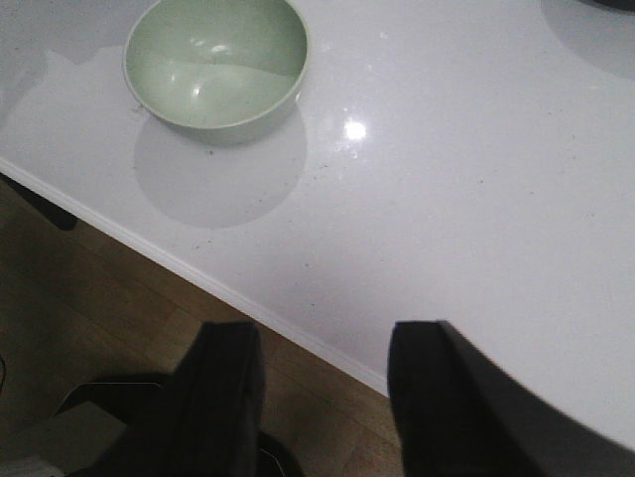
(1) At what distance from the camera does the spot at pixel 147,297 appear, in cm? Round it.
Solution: 113 cm
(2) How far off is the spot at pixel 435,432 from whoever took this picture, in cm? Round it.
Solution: 8 cm
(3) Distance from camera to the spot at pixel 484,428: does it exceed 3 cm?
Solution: yes
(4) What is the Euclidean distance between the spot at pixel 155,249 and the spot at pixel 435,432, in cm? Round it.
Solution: 31 cm
